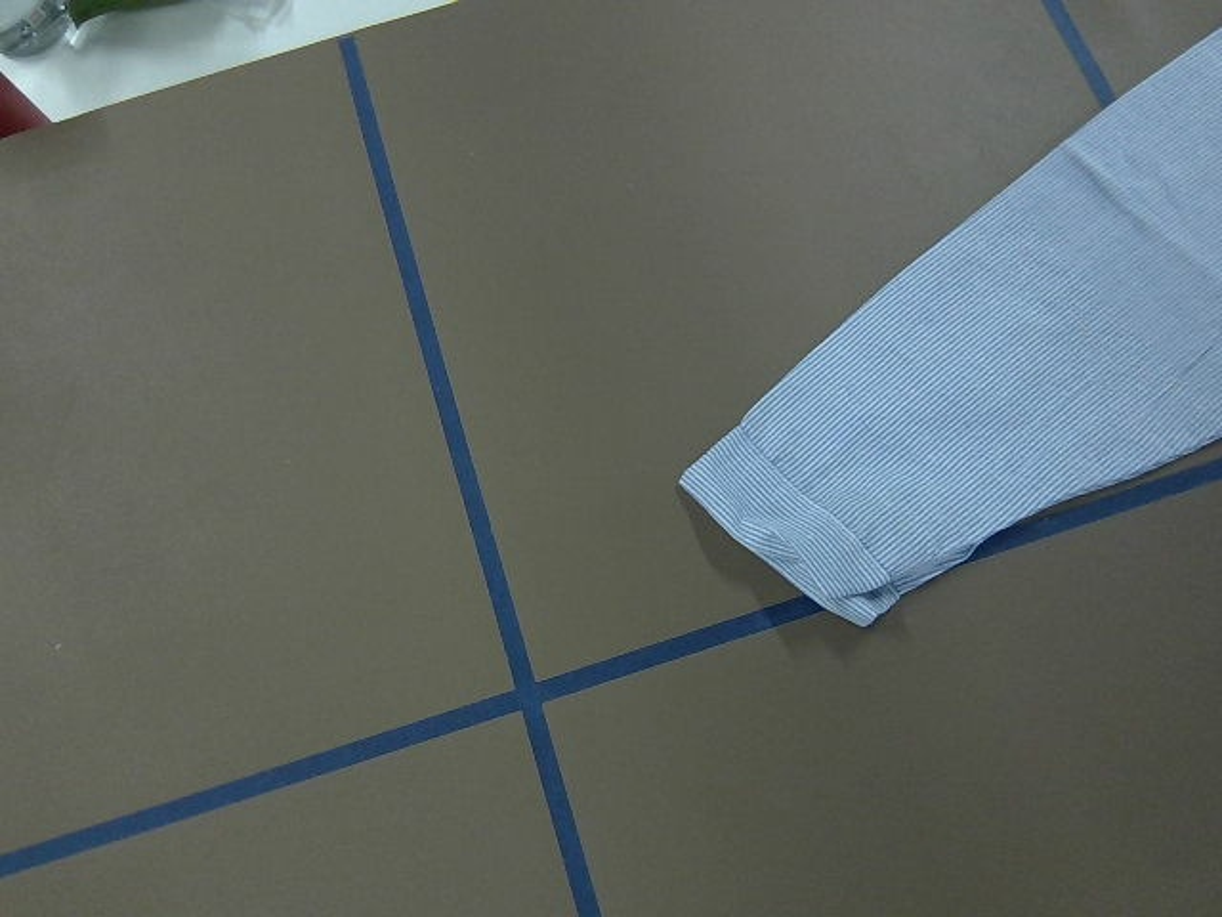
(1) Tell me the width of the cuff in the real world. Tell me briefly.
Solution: Around 37 mm, I'd say.
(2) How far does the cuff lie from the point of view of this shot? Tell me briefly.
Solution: It's roughly 440 mm from the lens.
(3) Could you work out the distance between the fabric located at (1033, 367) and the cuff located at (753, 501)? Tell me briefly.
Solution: Around 163 mm, point to point.
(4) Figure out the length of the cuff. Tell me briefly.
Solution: That's around 112 mm.
